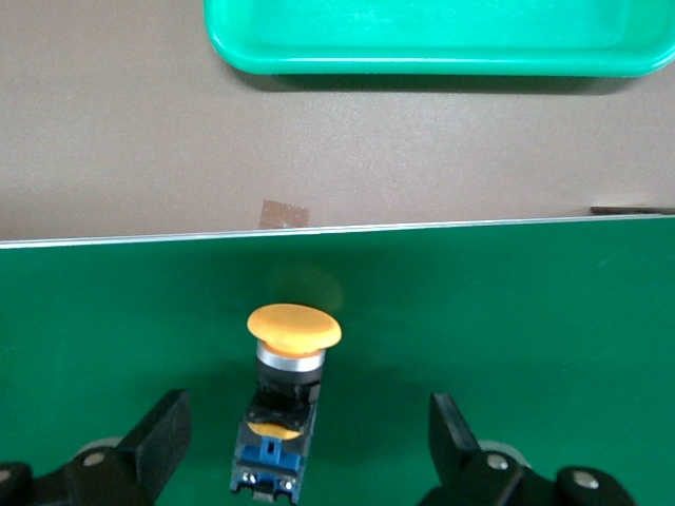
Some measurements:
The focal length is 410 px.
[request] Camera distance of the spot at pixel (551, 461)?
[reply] It's 19.3 centimetres away.
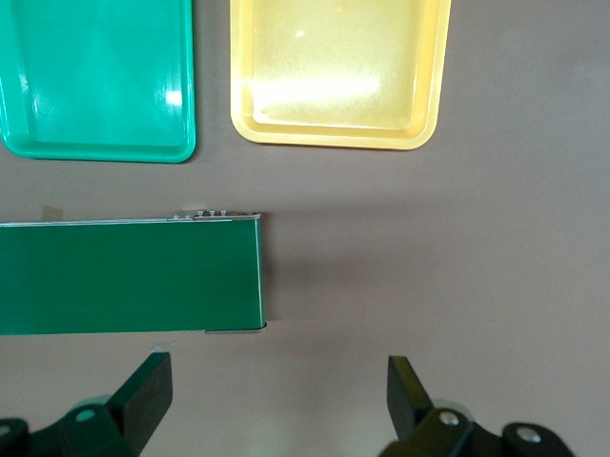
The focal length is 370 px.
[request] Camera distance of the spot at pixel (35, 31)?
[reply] It's 46.8 centimetres away.
